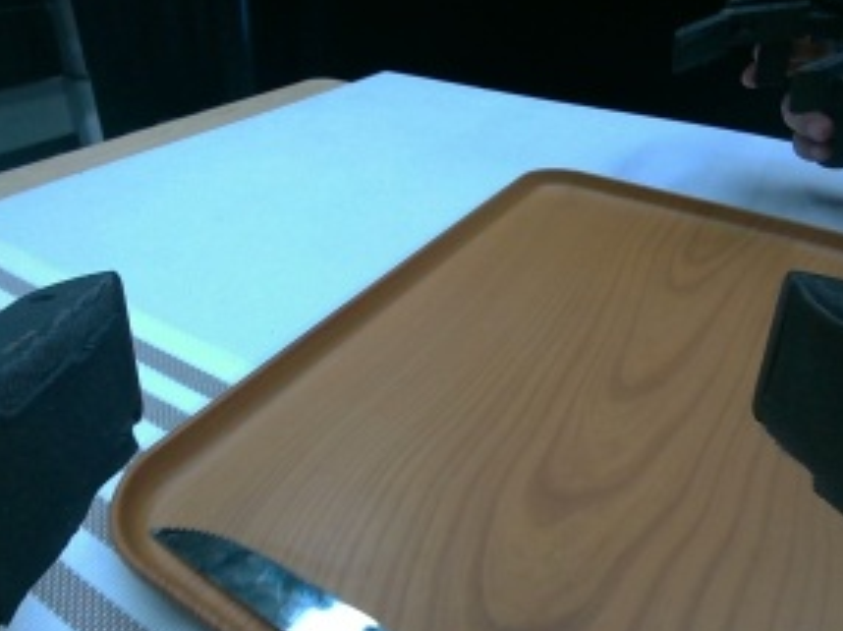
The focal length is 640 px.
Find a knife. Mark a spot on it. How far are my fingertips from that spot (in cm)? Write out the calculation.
Where the fingertips would meet: at (458, 330), depth ≈ 11.2 cm
Knife: at (308, 614), depth ≈ 17.8 cm
Forward = object depth - fingertip depth = 17.8 - 11.2 = 6.6 cm
Right of the fingertips ≈ -3.6 cm
Down from the fingertips ≈ 8.1 cm
Distance = sqrt(forward^2 + right^2 + down^2) = sqrt(6.6^2 + (-3.6)^2 + 8.1^2) = 11.1 cm
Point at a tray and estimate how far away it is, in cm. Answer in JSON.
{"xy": [493, 455], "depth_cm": 23.5}
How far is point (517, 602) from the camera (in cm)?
18.5
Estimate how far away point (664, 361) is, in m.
0.289
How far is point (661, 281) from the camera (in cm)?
34.9
